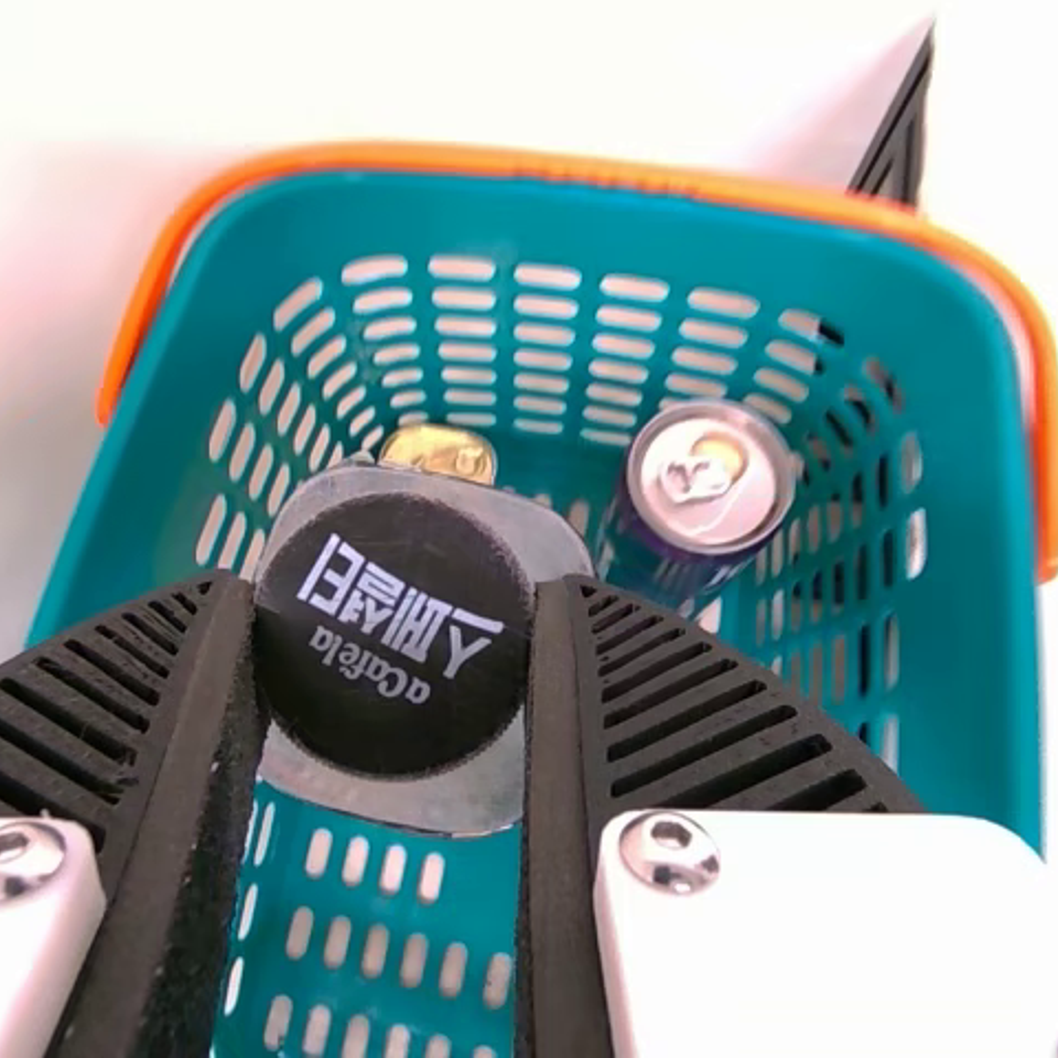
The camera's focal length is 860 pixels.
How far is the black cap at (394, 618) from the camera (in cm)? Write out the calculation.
Actual span ~ 3.8 cm
Endpoints: (394, 494), (394, 774)
Apparent span = 774 - 494 = 280 px
Depth = focal length * actual span / apparent span = 860 * 3.8 / 280 = 11.7 cm
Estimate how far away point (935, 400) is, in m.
0.273
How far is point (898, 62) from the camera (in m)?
0.387
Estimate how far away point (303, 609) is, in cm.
11.5
